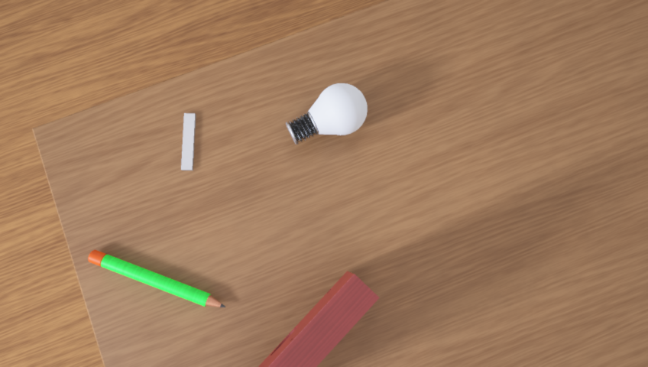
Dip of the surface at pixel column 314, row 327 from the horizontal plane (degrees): 0
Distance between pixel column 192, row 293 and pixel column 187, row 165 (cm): 13
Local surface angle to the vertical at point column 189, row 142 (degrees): 88
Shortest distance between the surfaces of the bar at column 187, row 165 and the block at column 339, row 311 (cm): 19
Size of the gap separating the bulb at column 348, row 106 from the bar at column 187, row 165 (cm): 10
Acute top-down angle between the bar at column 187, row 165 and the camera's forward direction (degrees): 1
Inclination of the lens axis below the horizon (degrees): 81
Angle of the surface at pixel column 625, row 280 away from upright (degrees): 90
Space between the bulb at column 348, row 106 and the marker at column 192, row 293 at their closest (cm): 17
